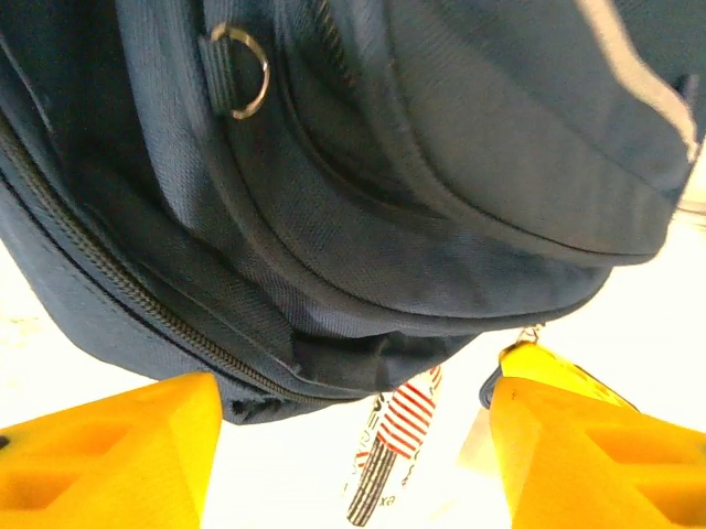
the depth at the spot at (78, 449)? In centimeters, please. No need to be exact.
7 cm
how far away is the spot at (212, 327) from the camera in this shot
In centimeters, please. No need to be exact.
11 cm
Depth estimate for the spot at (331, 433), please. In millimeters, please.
321 mm
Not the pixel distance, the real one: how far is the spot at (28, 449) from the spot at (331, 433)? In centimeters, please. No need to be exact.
28 cm
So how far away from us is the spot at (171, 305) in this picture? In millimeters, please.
105 mm
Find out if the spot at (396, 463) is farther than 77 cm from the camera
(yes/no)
no
